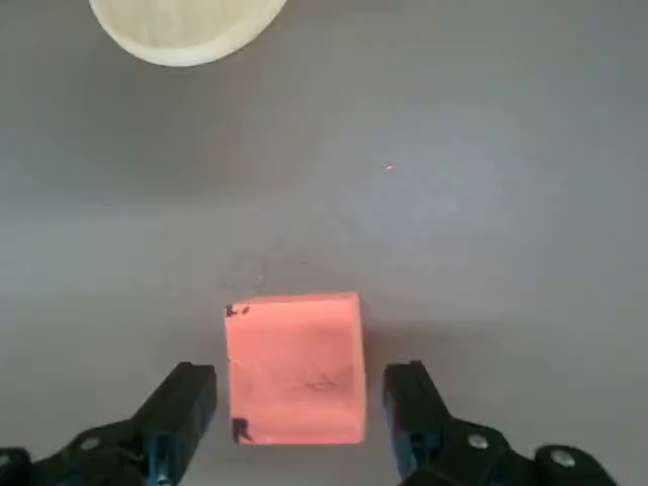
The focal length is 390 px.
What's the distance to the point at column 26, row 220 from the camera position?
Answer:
10.3 inches.
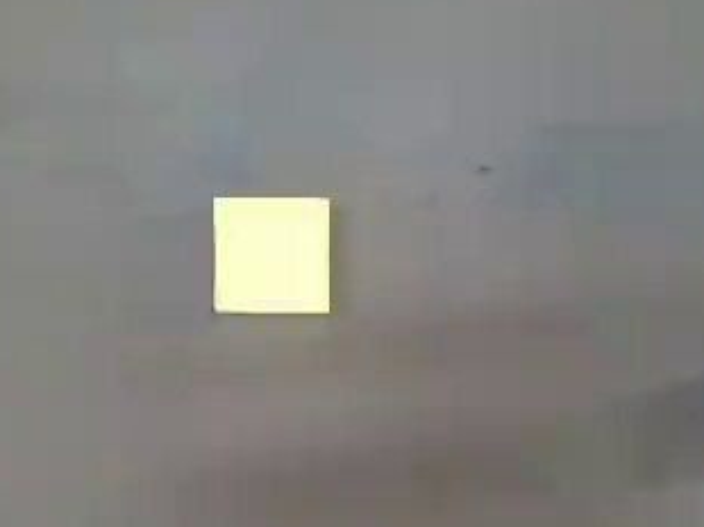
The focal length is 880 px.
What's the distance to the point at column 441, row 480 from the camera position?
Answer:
21.2 inches.
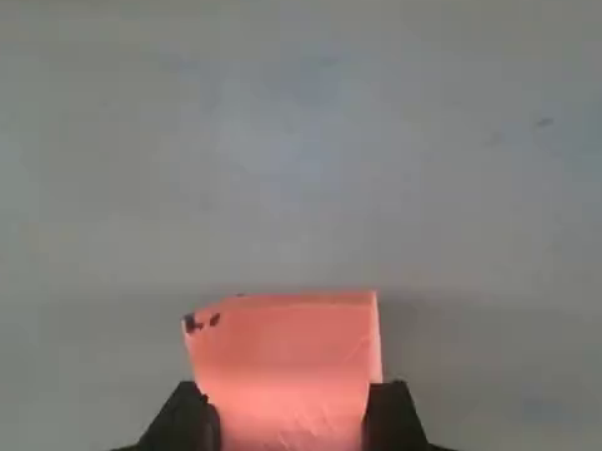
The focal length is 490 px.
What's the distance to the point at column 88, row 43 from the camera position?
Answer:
12.3 inches.
